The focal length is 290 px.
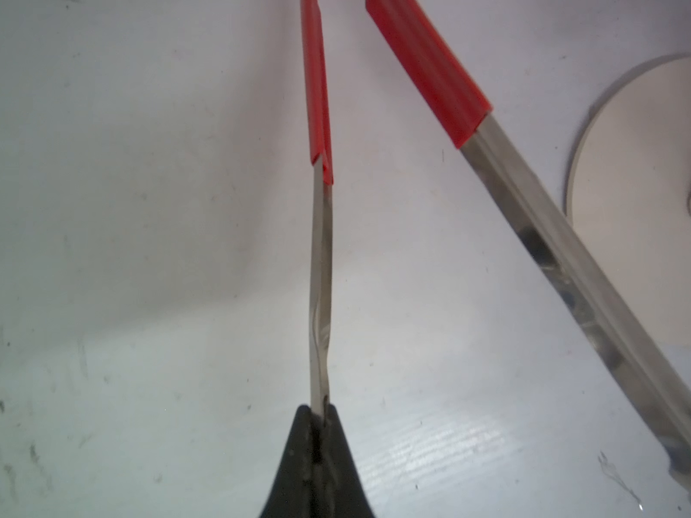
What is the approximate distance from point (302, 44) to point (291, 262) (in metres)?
0.104

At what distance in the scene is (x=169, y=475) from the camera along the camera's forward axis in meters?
0.142

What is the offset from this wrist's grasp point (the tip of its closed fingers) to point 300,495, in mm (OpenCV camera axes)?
(-1, -3, -34)

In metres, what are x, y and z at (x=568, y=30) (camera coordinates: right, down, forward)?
(0.114, -0.111, 0.161)

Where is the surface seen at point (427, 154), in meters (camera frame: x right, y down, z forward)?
(0.041, -0.051, 0.154)

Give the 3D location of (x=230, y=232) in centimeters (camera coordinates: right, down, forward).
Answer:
(-5.9, -1.3, 14.3)

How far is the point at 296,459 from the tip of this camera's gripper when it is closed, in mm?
26

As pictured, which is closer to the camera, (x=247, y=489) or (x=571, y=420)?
(x=247, y=489)

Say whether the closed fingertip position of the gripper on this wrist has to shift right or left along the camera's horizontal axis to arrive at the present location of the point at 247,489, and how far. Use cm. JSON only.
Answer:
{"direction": "left", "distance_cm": 4.2}

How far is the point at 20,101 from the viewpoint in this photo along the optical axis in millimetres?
129

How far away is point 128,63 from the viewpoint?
5.31 inches

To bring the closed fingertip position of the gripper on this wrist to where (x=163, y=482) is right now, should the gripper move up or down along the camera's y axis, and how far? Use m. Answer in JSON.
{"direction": "down", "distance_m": 0.058}

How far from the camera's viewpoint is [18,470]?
133 mm

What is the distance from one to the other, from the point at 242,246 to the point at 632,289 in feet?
0.659

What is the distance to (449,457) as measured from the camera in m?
0.160

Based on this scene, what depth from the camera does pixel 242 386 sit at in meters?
0.146

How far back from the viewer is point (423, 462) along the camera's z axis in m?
0.158

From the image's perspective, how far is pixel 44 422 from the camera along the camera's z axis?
0.440ft

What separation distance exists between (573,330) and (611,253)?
0.134 ft

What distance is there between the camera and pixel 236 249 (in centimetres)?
14.3

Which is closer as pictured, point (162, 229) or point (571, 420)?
point (162, 229)

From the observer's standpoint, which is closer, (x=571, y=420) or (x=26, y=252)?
(x=26, y=252)

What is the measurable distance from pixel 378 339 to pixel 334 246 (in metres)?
0.051

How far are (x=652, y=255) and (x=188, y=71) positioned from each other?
0.251 meters

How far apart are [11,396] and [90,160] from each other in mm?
119
